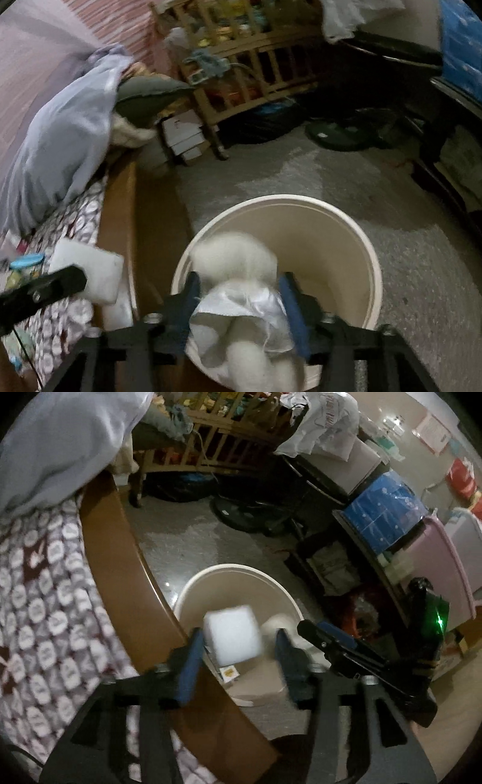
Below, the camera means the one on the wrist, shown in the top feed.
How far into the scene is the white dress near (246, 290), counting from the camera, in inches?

Roughly 4.1 in.

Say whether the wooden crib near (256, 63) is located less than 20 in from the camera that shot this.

Nope.

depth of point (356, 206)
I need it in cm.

It's about 67.4 cm away.

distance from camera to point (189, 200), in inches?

The camera is 36.9 in from point (189, 200).

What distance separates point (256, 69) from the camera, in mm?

822 mm from the camera.

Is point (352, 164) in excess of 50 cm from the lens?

Yep.

